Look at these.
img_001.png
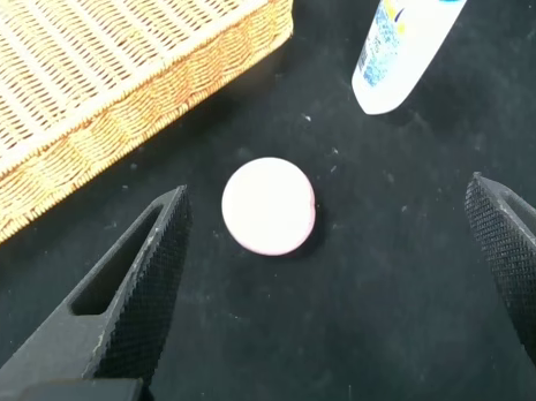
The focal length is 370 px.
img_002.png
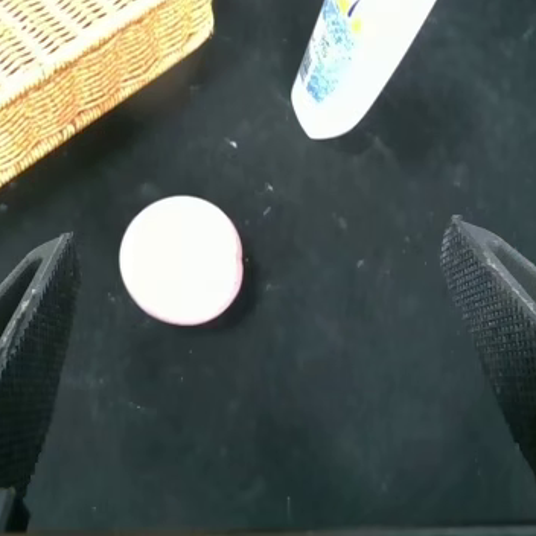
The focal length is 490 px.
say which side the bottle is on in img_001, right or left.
right
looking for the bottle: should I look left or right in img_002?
right
